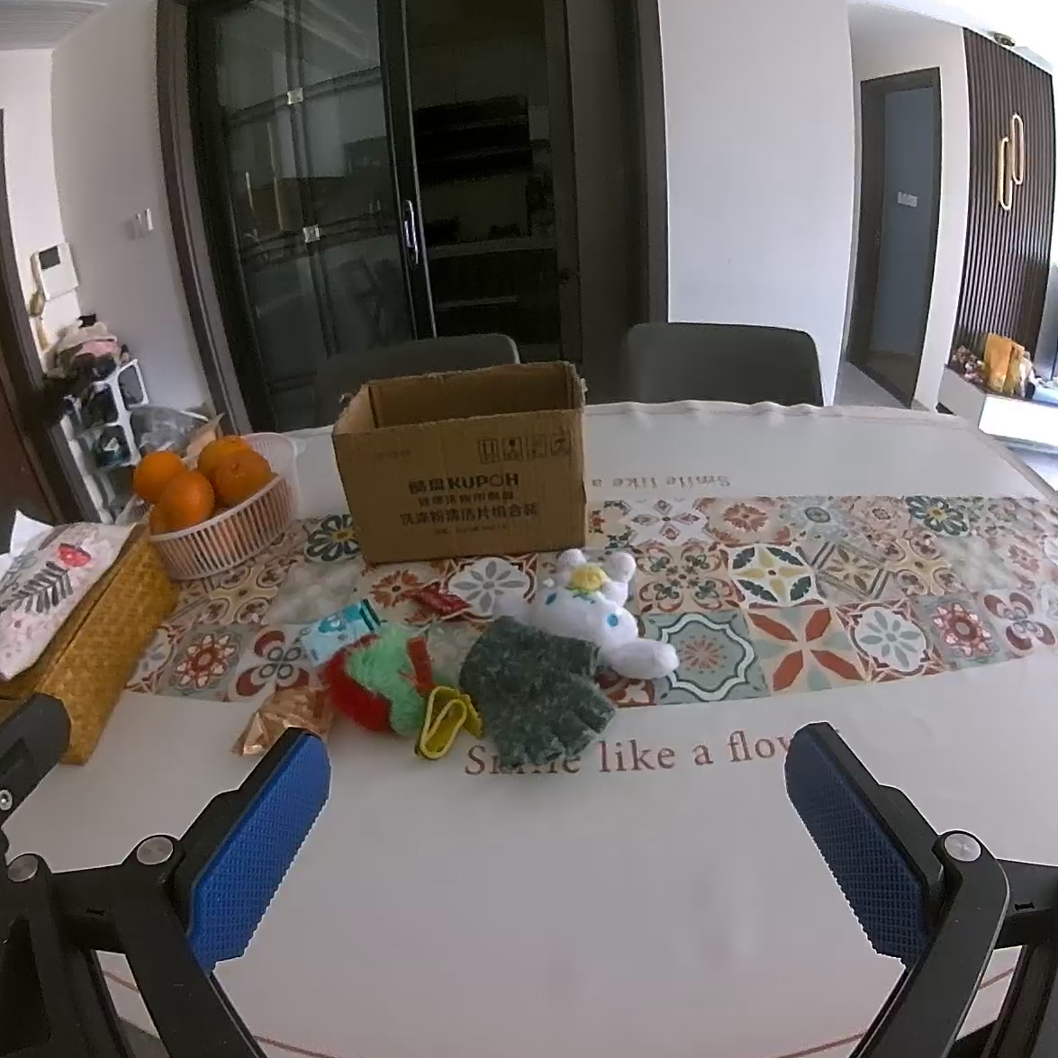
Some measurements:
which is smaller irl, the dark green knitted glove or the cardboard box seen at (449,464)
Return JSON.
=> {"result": "dark green knitted glove"}
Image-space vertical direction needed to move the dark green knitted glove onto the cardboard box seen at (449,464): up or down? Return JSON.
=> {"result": "up"}
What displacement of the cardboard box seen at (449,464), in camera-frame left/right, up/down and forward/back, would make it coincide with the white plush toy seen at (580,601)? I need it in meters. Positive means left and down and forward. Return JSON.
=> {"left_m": -0.113, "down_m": 0.119, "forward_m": -0.073}
